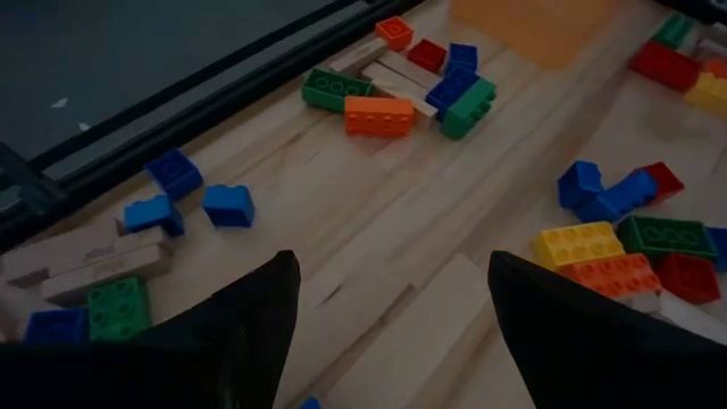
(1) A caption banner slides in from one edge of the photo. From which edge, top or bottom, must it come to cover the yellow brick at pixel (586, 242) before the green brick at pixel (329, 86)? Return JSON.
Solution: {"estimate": "bottom"}
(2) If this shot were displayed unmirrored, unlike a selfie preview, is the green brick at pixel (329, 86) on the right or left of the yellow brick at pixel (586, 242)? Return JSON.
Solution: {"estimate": "left"}
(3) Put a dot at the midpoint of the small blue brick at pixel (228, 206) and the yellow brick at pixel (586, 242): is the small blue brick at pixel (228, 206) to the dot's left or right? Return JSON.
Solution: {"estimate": "left"}
